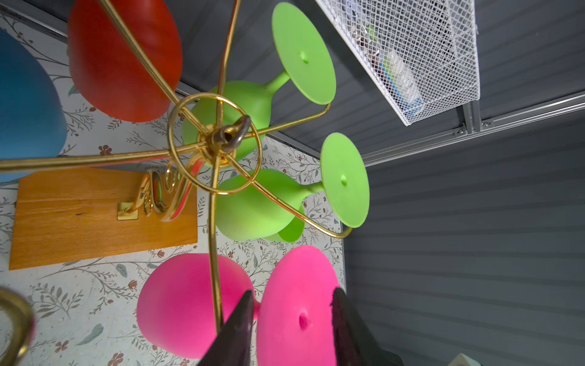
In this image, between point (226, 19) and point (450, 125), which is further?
point (450, 125)

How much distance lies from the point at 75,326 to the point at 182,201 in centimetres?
28.9

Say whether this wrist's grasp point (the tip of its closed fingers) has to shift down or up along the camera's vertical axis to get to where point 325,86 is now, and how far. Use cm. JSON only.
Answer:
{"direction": "up", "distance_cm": 12.9}

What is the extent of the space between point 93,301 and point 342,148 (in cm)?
39.2

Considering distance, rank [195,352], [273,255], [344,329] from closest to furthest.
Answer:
[344,329] < [195,352] < [273,255]

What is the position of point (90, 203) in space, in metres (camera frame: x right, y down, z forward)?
(-0.288, 0.026, 0.291)

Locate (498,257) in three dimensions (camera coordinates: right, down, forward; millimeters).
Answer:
(556, 187, 554)

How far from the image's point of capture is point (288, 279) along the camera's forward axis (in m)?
0.11

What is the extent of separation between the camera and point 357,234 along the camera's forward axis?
0.85 metres

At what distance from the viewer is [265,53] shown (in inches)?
15.68

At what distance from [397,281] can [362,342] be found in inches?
30.69

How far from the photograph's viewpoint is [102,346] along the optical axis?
290mm

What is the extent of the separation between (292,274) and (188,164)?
0.10 meters

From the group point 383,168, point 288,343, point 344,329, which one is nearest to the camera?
point 344,329

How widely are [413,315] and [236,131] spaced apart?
81.1cm

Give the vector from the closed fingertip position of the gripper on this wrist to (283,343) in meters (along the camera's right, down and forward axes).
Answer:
(-0.004, 0.022, 0.006)

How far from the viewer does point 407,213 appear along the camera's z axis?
2.396 ft

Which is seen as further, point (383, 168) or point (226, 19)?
point (383, 168)

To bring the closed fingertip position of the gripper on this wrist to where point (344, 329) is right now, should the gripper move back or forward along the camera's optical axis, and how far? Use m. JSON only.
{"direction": "back", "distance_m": 0.022}

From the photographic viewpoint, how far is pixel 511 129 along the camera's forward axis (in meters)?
0.58

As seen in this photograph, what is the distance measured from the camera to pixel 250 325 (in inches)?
3.30

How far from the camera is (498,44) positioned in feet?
1.23

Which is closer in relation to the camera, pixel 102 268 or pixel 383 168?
pixel 102 268

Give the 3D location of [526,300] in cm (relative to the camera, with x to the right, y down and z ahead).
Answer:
(57.9, 27.2, 50.8)

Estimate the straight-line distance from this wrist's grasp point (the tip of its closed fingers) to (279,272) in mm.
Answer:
16

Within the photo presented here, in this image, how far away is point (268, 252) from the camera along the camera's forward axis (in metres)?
0.53

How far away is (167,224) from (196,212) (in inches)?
2.09
